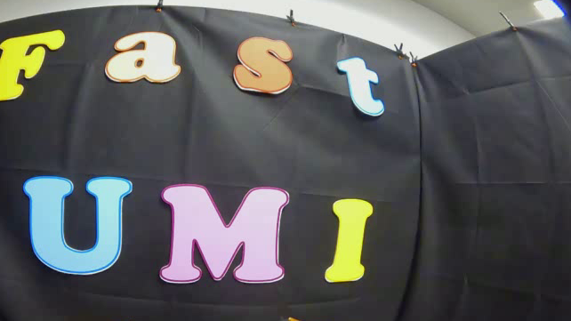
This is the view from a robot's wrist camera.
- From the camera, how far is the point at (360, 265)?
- Close to 86.5 centimeters.
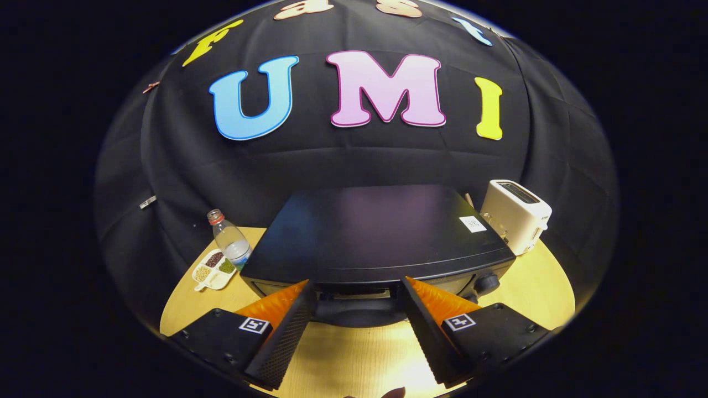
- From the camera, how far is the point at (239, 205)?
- Close to 58.1 centimeters.
